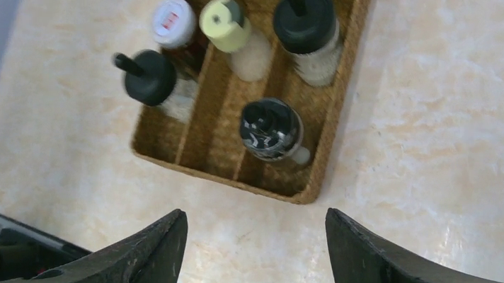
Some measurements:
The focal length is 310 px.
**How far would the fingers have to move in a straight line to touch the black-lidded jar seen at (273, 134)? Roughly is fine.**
Something like 15 centimeters.

